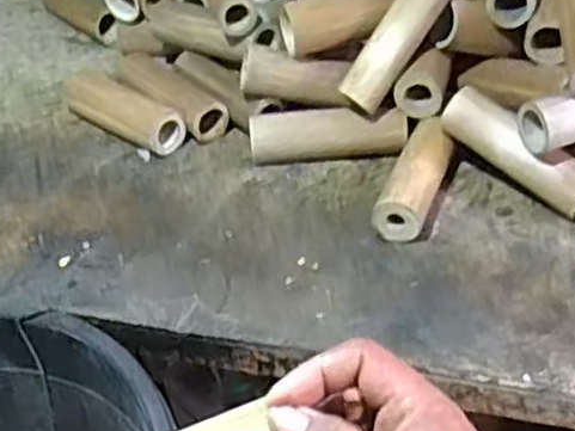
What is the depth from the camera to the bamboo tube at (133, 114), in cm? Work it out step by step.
Edge pixels: (66, 82), (183, 143)
Real span across the line of sight: about 16.6 cm
Apparent span = sqrt((183 - 66)^2 + (143 - 82)^2) = 132 px
Focal length: about 810 px
Depth = focal length * real span / apparent span = 810 * 16.6 / 132 = 101.9 cm
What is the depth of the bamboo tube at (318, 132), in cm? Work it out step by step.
Edge pixels: (249, 140), (408, 128)
Real span across the line of sight: about 18.6 cm
Apparent span = sqrt((408 - 249)^2 + (140 - 128)^2) = 159 px
Depth = focal length * real span / apparent span = 810 * 18.6 / 159 = 94.8 cm
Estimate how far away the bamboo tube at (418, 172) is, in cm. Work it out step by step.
Edge pixels: (440, 121), (383, 240)
Real span across the line of sight: about 14.3 cm
Apparent span = sqrt((440 - 383)^2 + (240 - 121)^2) = 132 px
Depth = focal length * real span / apparent span = 810 * 14.3 / 132 = 87.8 cm
